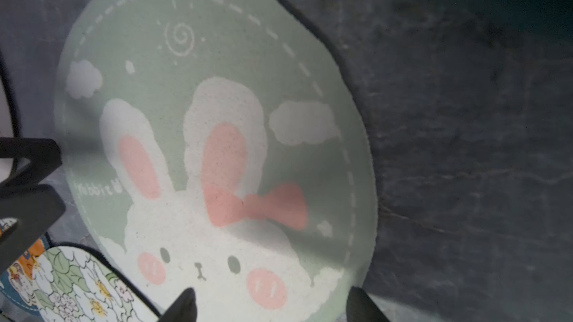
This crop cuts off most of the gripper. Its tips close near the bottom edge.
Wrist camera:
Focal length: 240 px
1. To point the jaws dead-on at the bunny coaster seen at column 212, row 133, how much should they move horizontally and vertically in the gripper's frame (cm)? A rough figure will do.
Left by 2 centimeters, then up by 5 centimeters.
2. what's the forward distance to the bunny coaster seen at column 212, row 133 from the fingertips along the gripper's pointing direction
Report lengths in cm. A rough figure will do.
3 centimeters.
